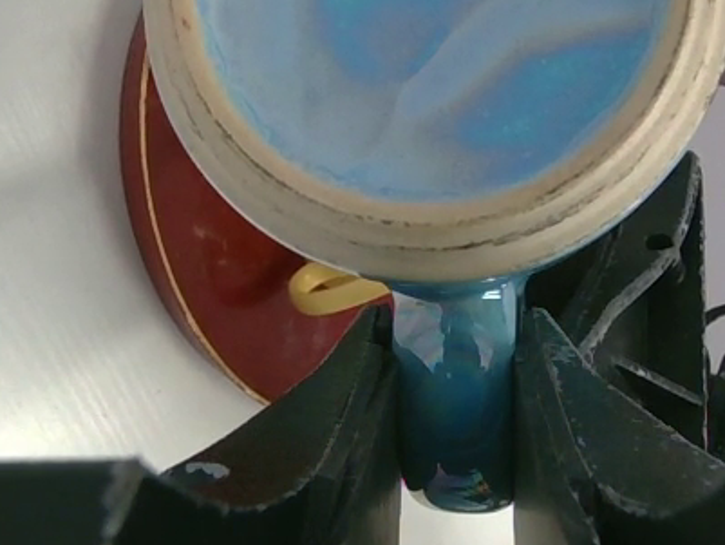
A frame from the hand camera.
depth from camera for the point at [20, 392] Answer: Maybe 325 mm.
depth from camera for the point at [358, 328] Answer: Its depth is about 126 mm.
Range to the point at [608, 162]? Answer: Roughly 97 mm.
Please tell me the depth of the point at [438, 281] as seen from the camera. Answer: Looks like 103 mm.
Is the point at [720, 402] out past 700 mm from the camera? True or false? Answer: false
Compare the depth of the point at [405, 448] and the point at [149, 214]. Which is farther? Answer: Farther: the point at [149, 214]
